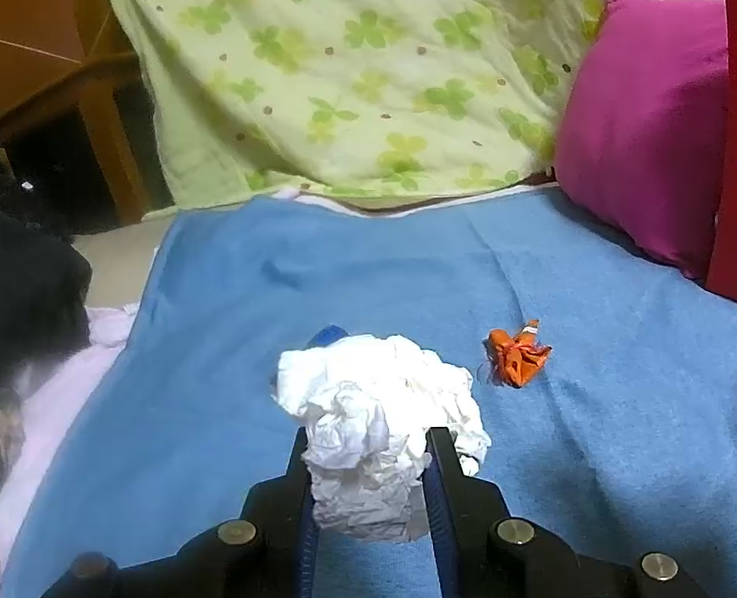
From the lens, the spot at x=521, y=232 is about 644 millimetres away.
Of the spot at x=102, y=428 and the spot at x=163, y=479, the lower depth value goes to the spot at x=163, y=479.
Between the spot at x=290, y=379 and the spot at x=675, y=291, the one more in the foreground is the spot at x=290, y=379.
